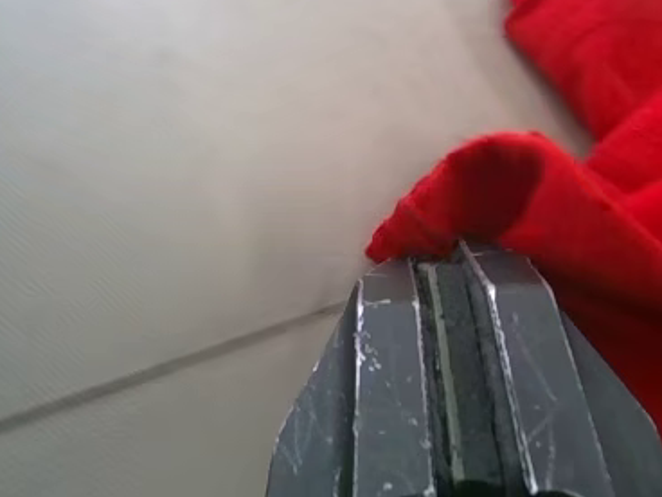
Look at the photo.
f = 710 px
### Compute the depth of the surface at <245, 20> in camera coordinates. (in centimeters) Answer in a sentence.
It's roughly 13.0 centimeters from the lens.

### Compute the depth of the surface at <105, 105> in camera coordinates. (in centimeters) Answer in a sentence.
It's roughly 11.2 centimeters from the lens.

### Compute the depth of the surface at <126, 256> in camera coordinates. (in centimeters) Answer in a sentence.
It's roughly 10.0 centimeters from the lens.

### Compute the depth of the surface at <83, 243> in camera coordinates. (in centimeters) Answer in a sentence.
It's roughly 9.9 centimeters from the lens.

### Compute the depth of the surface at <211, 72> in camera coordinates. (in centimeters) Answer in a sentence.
It's roughly 12.1 centimeters from the lens.

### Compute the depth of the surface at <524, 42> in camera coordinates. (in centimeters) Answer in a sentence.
It's roughly 14.7 centimeters from the lens.

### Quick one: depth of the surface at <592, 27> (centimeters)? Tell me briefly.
Somewhere near 13.8 centimeters.

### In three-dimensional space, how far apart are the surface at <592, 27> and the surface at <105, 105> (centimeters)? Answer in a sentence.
It comes to 9.4 centimeters.

